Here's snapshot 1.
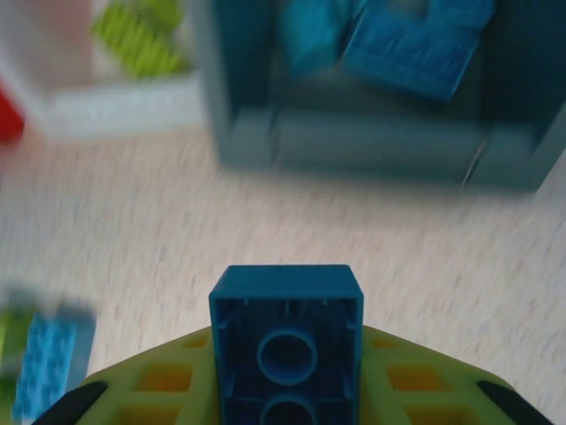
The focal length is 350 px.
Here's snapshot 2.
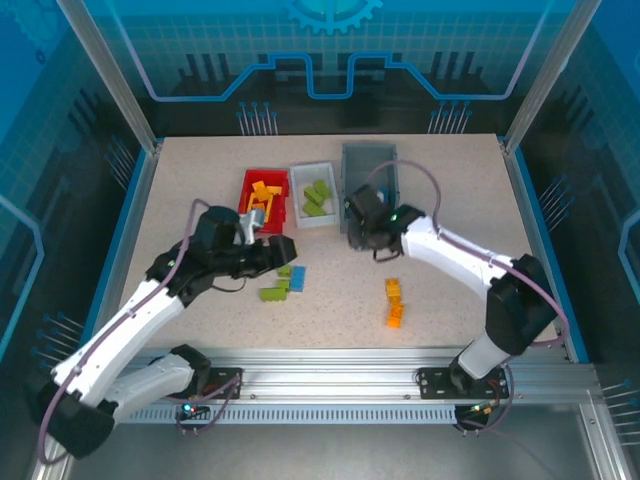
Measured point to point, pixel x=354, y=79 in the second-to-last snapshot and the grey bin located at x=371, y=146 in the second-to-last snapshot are 8 cm apart.
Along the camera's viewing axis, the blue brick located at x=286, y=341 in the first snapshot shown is 8 cm out.
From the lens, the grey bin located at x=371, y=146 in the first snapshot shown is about 16 cm away.
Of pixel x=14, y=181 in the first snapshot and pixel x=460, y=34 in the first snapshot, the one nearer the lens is pixel x=460, y=34 in the first snapshot.
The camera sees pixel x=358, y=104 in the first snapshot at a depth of 22 cm.
